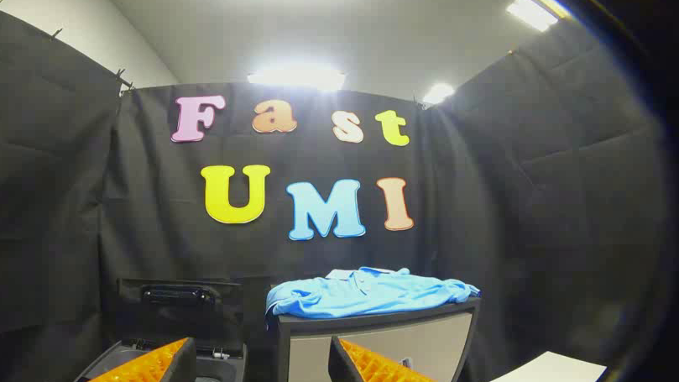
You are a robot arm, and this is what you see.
1. Need the farther of the spot at column 284, row 212 and the blue garment at pixel column 368, row 291 from the camera. Reply in plain English.
Of the spot at column 284, row 212 and the blue garment at pixel column 368, row 291, the more distant from the viewpoint is the spot at column 284, row 212.
2. Checking: how far is the spot at column 376, row 344 from my camera right now, in centimeters? Reply in plain English.
In this image, the depth of the spot at column 376, row 344 is roughly 37.2 cm.
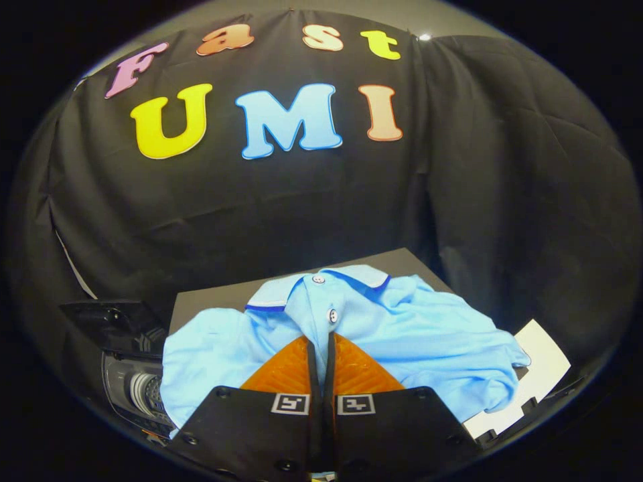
3. Need the farther of the dark counter at pixel column 389, row 260 and the black cloth wall at pixel column 268, row 200 from the camera. Reply in plain English.
Of the dark counter at pixel column 389, row 260 and the black cloth wall at pixel column 268, row 200, the more distant from the viewpoint is the black cloth wall.
4. Checking: how far is the spot at column 268, row 105 from my camera right now, in centimeters? Reply in plain English.
In this image, the depth of the spot at column 268, row 105 is roughly 60.4 cm.
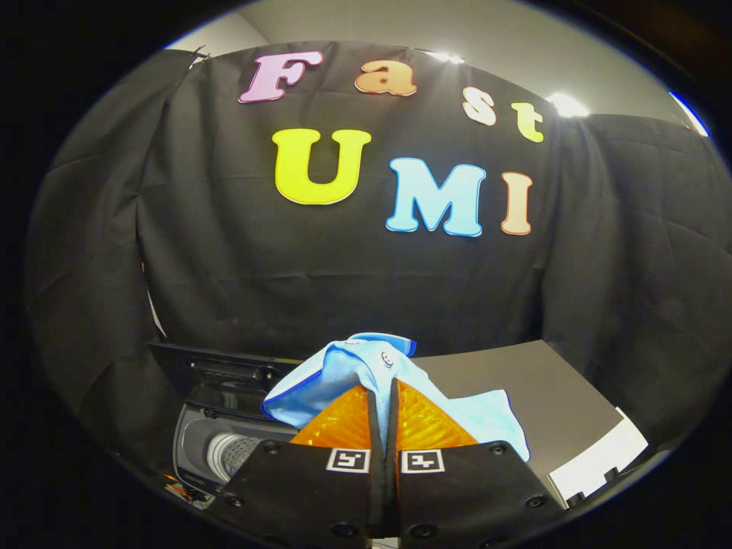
5. Need the farther of the spot at column 280, row 339 and the washer at pixel column 216, row 435 from the camera. Reply in plain English.
Of the spot at column 280, row 339 and the washer at pixel column 216, row 435, the more distant from the viewpoint is the spot at column 280, row 339.
6. Checking: how far is the spot at column 420, row 214 from my camera right now, in centimeters? Reply in plain English.
In this image, the depth of the spot at column 420, row 214 is roughly 83.6 cm.
